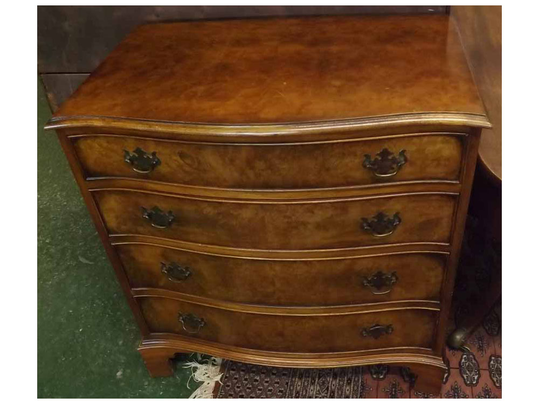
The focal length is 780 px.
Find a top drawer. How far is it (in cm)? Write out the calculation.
Pixel: (274, 160)
Edge pixels: (80, 160), (460, 160)
Size in pixels = 460 - 80 = 380 px
Real size ≈ 65.5 cm
Depth = focal length * real size / size in pixels = 780 * 65.5 / 380 = 134.4 cm
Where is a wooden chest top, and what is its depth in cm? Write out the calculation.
Pixel: (282, 70)
Edge pixels: (56, 112), (467, 67)
Size in pixels = sqrt((467 - 56)^2 + (112 - 67)^2) = 413 px
Real size ≈ 75.5 cm
Depth = focal length * real size / size in pixels = 780 * 75.5 / 413 = 142.6 cm
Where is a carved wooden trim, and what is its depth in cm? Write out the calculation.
Pixel: (271, 128)
Edge pixels: (48, 125), (488, 122)
Size in pixels = sqrt((488 - 48)^2 + (125 - 122)^2) = 440 px
Real size ≈ 72.2 cm
Depth = focal length * real size / size in pixels = 780 * 72.2 / 440 = 128.0 cm
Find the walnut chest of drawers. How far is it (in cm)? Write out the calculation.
Pixel: (283, 187)
Edge pixels: (47, 125), (464, 219)
Size in pixels = sqrt((464 - 47)^2 + (219 - 125)^2) = 427 px
Real size ≈ 79.0 cm
Depth = focal length * real size / size in pixels = 780 * 79.0 / 427 = 144.3 cm
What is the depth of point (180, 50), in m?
1.54
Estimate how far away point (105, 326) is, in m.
1.96
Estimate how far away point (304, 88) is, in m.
1.36
